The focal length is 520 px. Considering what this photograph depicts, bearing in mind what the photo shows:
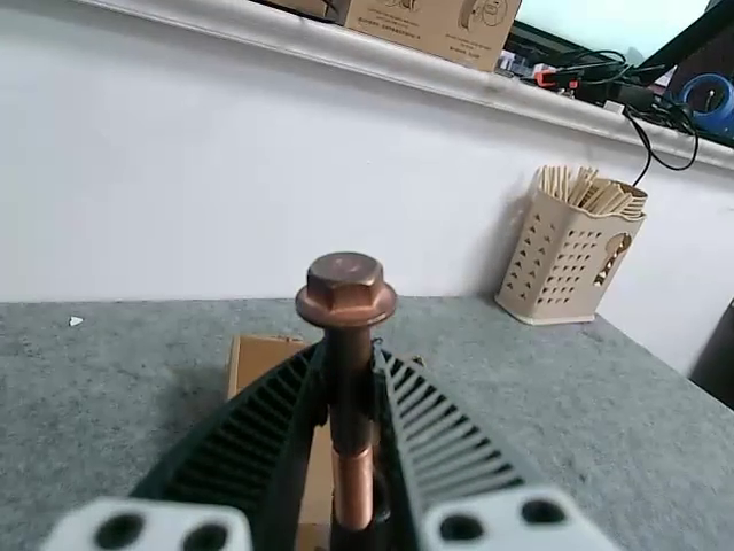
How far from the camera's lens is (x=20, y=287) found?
424mm

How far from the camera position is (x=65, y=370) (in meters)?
0.376

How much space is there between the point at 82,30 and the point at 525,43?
99.8 centimetres

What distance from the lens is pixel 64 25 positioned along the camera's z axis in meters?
0.356

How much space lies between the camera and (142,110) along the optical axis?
15.94 inches

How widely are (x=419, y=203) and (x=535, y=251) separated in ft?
0.591

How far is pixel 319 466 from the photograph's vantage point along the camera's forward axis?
1.146ft

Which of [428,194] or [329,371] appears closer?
[329,371]

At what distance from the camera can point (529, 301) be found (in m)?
0.665

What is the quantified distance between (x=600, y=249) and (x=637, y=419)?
23.0cm

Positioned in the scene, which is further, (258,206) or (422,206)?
(422,206)

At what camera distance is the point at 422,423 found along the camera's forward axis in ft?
0.320

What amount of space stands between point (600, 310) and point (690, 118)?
31.7 centimetres

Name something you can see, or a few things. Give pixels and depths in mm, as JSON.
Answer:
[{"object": "copper bolt", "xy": [350, 346], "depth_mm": 116}]

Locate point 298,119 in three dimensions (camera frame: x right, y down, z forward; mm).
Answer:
(-62, -141, 468)

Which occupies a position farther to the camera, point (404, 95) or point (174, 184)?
point (404, 95)

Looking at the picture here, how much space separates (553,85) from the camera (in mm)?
639

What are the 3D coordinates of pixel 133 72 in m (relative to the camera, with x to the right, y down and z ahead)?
(-0.175, -0.153, 0.390)
